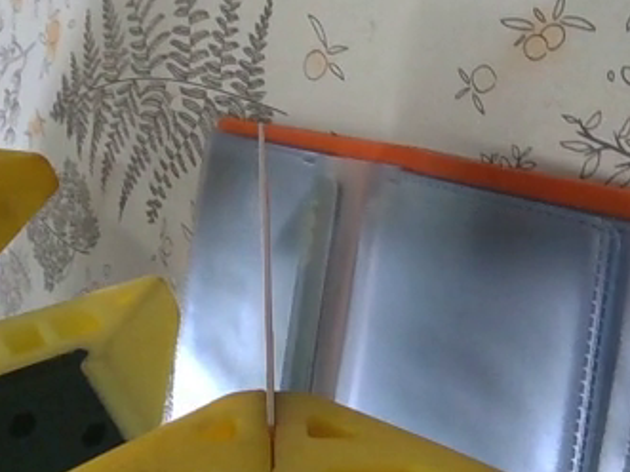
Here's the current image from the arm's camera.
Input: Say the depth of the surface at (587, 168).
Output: roughly 5.3 inches
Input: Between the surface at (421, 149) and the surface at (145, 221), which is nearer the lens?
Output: the surface at (421, 149)
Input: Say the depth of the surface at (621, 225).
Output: roughly 4.8 inches
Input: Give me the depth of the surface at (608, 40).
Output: roughly 5.2 inches
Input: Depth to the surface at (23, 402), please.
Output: roughly 5.8 inches
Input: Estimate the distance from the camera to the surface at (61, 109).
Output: roughly 12.2 inches
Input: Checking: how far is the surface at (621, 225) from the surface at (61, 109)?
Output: roughly 9.9 inches
